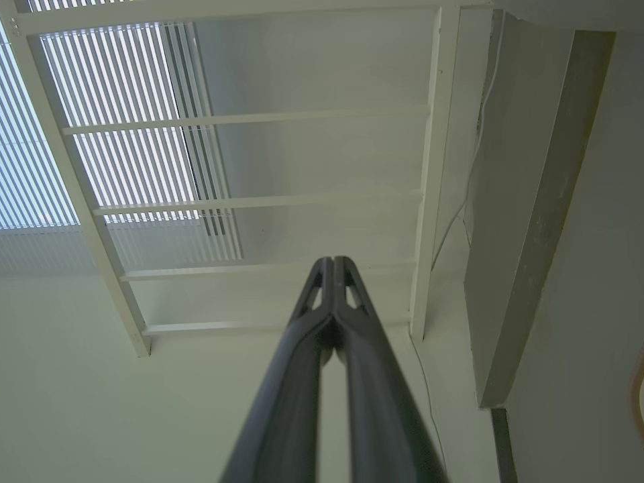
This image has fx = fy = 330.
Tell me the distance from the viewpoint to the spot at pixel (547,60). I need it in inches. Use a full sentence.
Looking through the camera, the spot at pixel (547,60) is about 22.3 inches away.
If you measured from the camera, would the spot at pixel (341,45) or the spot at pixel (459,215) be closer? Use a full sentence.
Of the spot at pixel (341,45) and the spot at pixel (459,215), the one in front from the camera's view is the spot at pixel (341,45).
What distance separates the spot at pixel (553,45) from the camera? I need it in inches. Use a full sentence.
The spot at pixel (553,45) lies at roughly 21.6 inches from the camera.
